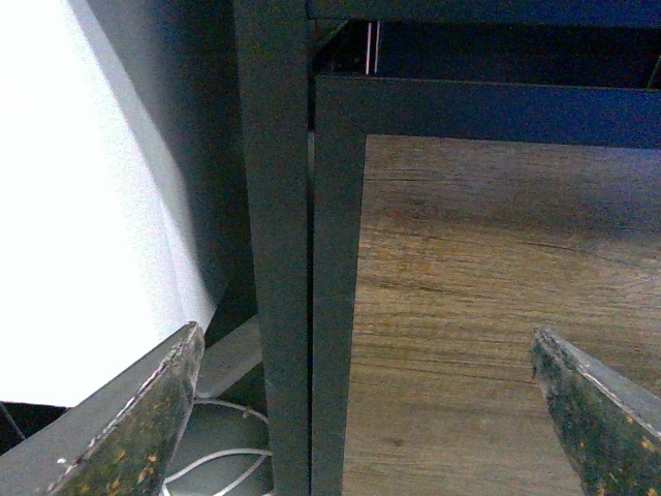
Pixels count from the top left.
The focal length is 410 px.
**Question:** What's the distance to the wood panel at (496, 311) from the camera position? Answer in cm. No need to be exact.
**Answer:** 28 centimetres

**Question:** How far do you reckon the point at (648, 406) is from the wood panel at (496, 311)? Answer in cm. No need to be exact.
**Answer:** 21 centimetres

**Question:** Which of the point at (160, 375) or the point at (375, 348) is the shorter distance from the camera?
**Answer:** the point at (160, 375)

**Question:** If I drew a straight line from the point at (325, 244) to the point at (160, 375), how long would it be? Answer in cm. No need to be exact.
**Answer:** 18 centimetres

